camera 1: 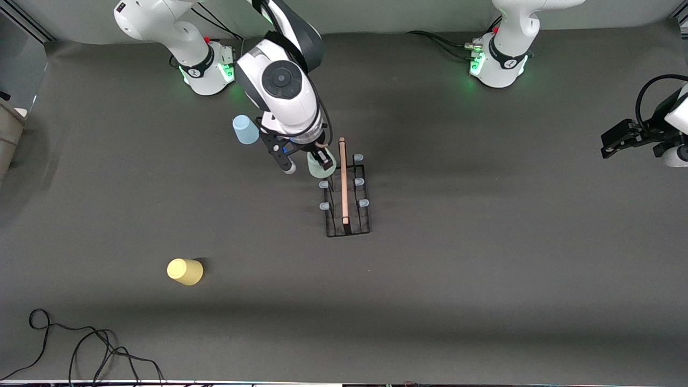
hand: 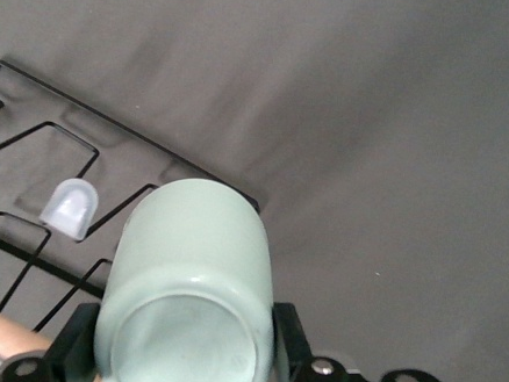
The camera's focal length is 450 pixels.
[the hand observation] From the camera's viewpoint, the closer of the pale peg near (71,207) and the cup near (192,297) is the cup.
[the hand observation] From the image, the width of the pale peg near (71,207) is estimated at 2.1 cm.
